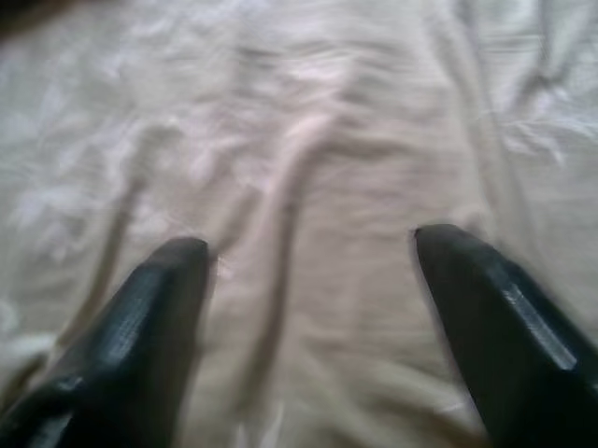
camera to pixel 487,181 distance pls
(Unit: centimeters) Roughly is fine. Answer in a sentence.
The z-distance from the camera to pixel 487,181 is 30 cm.
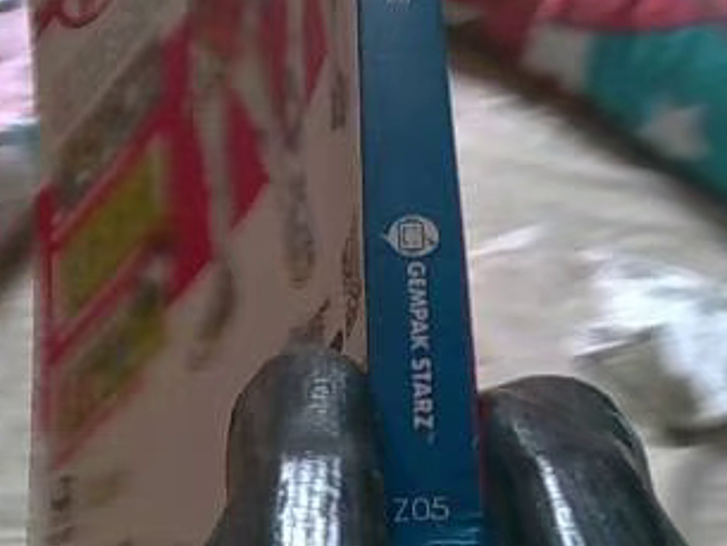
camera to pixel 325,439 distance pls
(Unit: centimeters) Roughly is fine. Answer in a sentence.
The z-distance from the camera to pixel 325,439 is 8 cm.
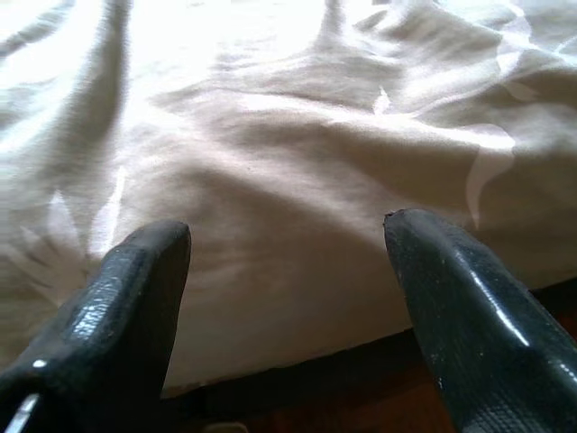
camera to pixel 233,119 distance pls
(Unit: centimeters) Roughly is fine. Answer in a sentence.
The z-distance from the camera to pixel 233,119 is 17 cm.
